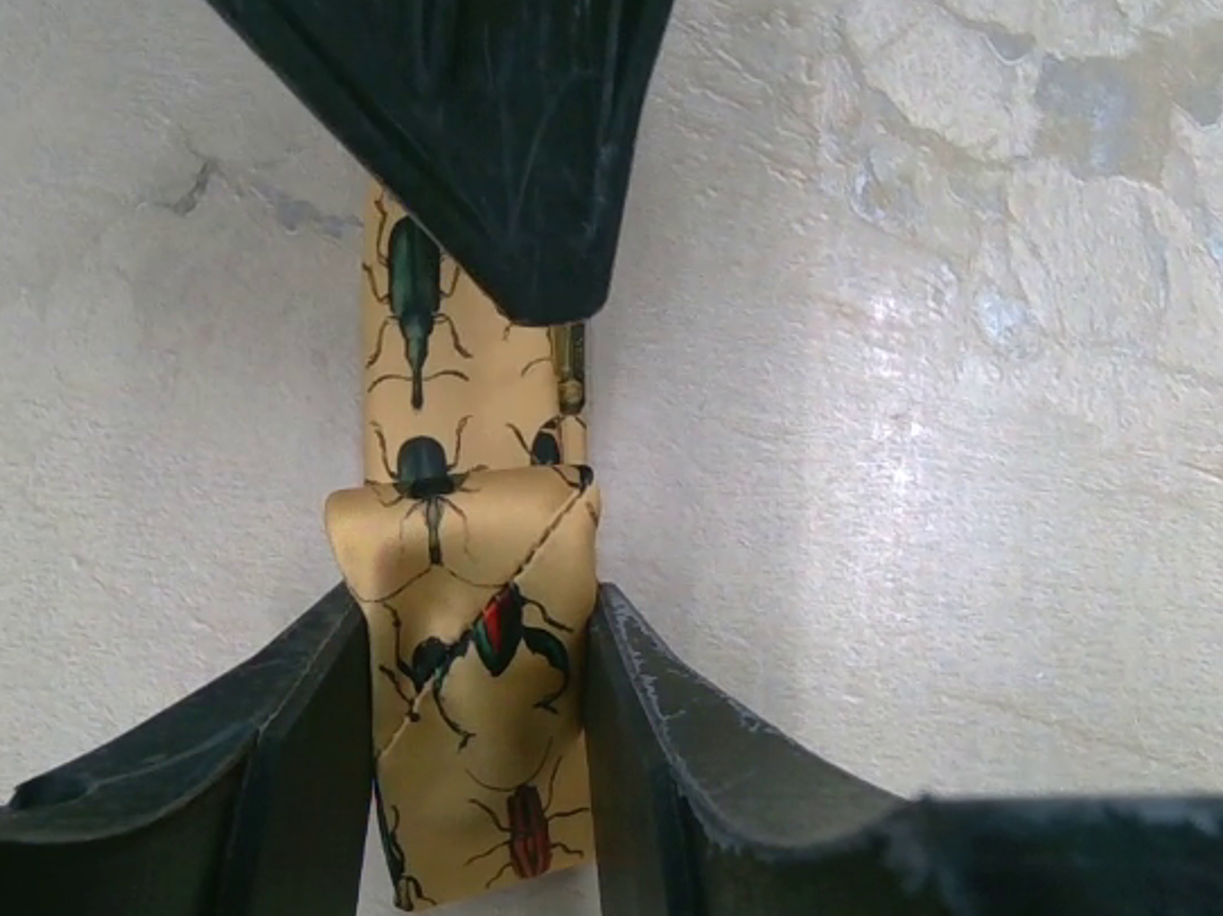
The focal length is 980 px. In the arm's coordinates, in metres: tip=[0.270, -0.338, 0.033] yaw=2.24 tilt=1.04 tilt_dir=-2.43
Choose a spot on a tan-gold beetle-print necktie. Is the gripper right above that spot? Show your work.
Tan-gold beetle-print necktie: at (461, 535)
Where the gripper would land: (483, 599)
Error right in the picture ≈ 0.000 m
Error up in the picture ≈ 0.008 m
Picture right, in the arm's axes = (cos(yaw), sin(yaw)) = (cos(2.24), sin(2.24)) = (-0.620, 0.784)
Picture up, in the arm's axes = (-sin(yaw), cos(yaw)) = (-0.784, -0.620)
Move = error right · picture right + error up · picture up = 0.000 · (-0.620, 0.784) + 0.008 · (-0.784, -0.620) = (-0.006, -0.005) m
Target = tip + move = (0.270, -0.338) + (-0.006, -0.005) = (0.264, -0.343) m
Distance to move = √((-0.006)² + (-0.005)²) = 0.008 m
Lined up (within 0.02 m)? 0.008 < 0.02, so yes
